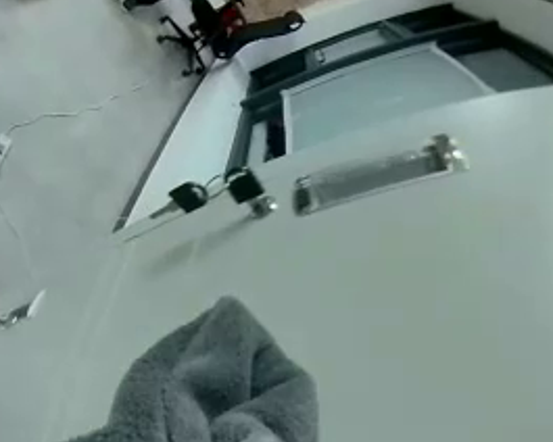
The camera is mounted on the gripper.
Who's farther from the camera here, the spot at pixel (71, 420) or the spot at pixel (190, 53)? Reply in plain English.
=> Of the pair the spot at pixel (71, 420) and the spot at pixel (190, 53), the one farther out is the spot at pixel (190, 53).
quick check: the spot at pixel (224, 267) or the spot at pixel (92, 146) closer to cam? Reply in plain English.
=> Of the spot at pixel (92, 146) and the spot at pixel (224, 267), the one nearer the lens is the spot at pixel (224, 267).
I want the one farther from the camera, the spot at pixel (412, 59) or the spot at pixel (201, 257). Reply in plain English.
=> Of the spot at pixel (412, 59) and the spot at pixel (201, 257), the one farther from the camera is the spot at pixel (412, 59).
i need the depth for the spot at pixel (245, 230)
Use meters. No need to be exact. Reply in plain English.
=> The camera sees the spot at pixel (245, 230) at a depth of 0.22 m.
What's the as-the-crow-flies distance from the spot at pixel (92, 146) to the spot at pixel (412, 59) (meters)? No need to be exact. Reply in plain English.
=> The straight-line distance between the spot at pixel (92, 146) and the spot at pixel (412, 59) is 2.22 m.
